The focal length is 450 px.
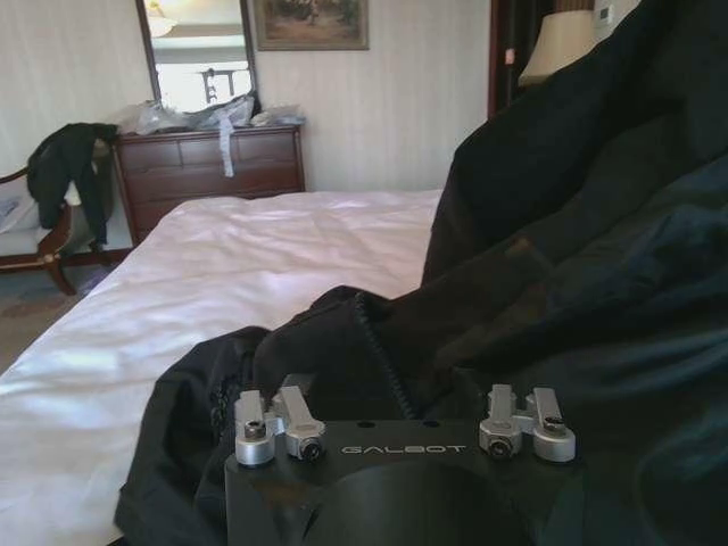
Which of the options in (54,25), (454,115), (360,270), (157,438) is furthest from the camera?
(454,115)

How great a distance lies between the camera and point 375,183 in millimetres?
3589

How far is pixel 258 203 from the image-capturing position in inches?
59.12

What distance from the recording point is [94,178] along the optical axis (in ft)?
8.045

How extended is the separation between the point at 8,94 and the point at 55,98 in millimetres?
264

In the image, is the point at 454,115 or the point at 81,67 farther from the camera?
the point at 454,115

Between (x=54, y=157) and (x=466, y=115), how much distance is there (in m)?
2.834

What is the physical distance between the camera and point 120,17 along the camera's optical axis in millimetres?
2891

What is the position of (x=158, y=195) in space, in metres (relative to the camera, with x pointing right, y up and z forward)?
(-1.330, 0.538, 2.851)

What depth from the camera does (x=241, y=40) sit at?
3059mm

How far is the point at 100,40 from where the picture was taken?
290.4 centimetres

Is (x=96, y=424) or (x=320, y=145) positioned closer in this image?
(x=96, y=424)

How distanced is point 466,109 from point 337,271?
10.713ft

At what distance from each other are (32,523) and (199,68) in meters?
3.336

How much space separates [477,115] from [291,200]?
8.549 ft

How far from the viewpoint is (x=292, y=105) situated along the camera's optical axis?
3.286m

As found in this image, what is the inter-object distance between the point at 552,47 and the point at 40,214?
9.457 ft

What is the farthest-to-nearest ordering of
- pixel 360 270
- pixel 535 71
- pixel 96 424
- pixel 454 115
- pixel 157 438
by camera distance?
pixel 454 115 → pixel 535 71 → pixel 360 270 → pixel 96 424 → pixel 157 438

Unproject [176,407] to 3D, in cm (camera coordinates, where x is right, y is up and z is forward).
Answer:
(-13.1, -8.9, 30.8)

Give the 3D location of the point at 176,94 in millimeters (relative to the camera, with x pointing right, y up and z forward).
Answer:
(-1308, 1269, 3065)

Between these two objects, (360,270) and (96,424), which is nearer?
(96,424)

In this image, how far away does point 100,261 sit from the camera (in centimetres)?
304.5

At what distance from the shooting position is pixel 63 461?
32.9 cm
